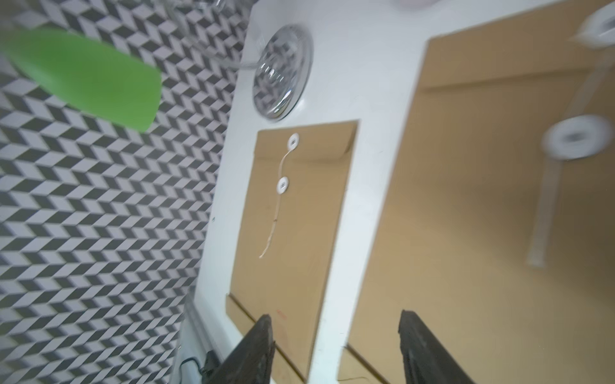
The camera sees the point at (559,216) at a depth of 5.3 inches.
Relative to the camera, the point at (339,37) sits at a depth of 11.7 inches.
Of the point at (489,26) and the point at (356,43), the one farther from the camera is the point at (356,43).
